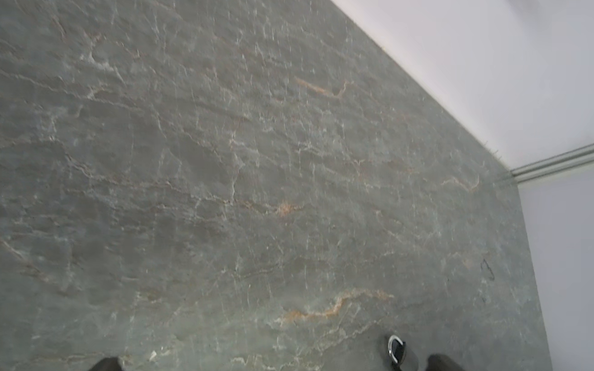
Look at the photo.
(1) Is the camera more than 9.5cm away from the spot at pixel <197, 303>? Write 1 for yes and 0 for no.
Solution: 1
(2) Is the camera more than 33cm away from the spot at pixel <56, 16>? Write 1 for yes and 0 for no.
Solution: 0
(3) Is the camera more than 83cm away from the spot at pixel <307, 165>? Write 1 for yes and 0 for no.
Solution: 0
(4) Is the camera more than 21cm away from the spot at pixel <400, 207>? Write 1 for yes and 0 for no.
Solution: 1
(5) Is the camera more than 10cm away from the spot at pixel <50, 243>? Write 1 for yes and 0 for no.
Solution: 1
